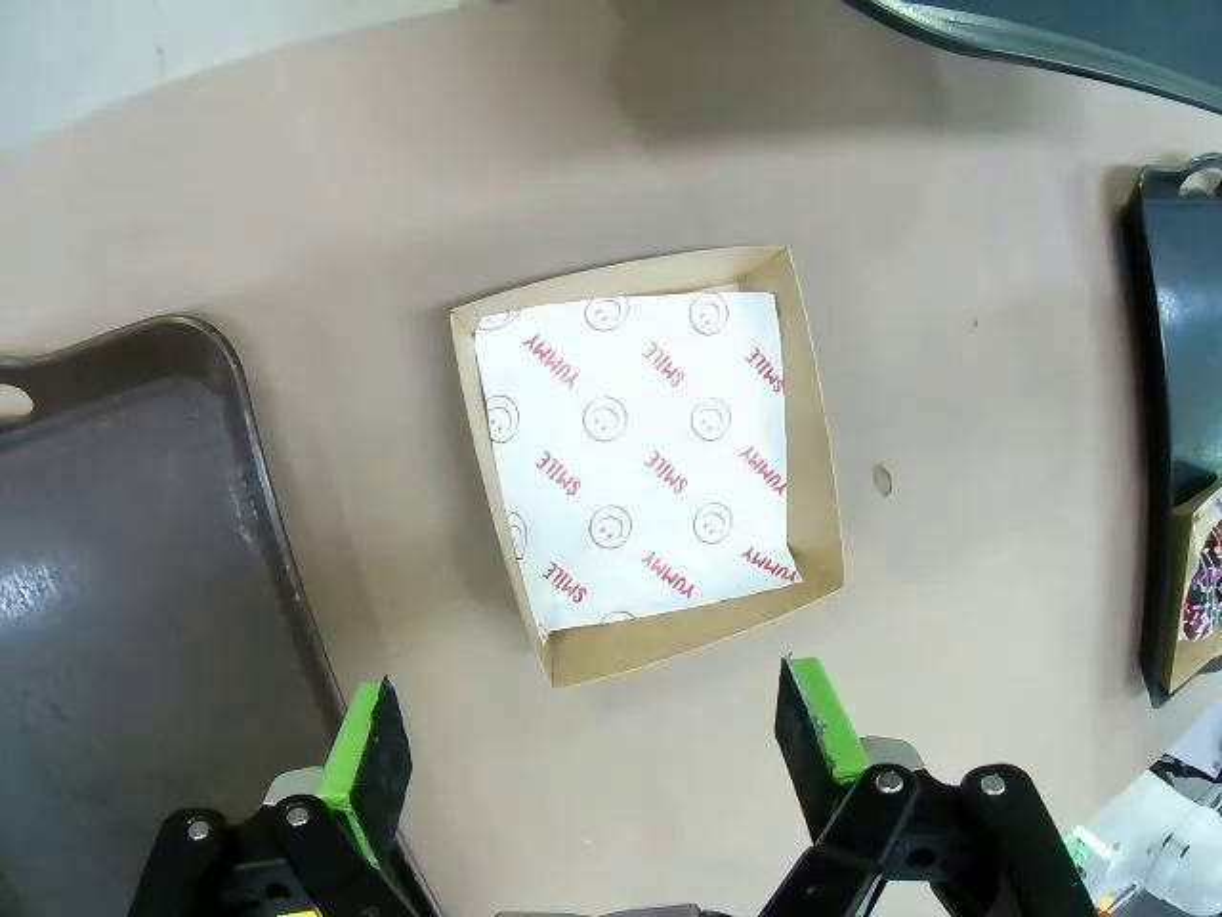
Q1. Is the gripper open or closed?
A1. The gripper is open, with its two fingers spread apart.

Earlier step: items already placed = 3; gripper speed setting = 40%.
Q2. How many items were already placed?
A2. 3 items

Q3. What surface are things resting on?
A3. They are resting on a plain beige surface.

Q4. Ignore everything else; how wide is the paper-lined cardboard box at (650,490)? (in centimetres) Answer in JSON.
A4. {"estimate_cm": 13.4}

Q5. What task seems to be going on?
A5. The robot seems to be packing or arranging food in paper-lined cardboard trays.

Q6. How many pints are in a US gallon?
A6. There are 8 pints in a US gallon.

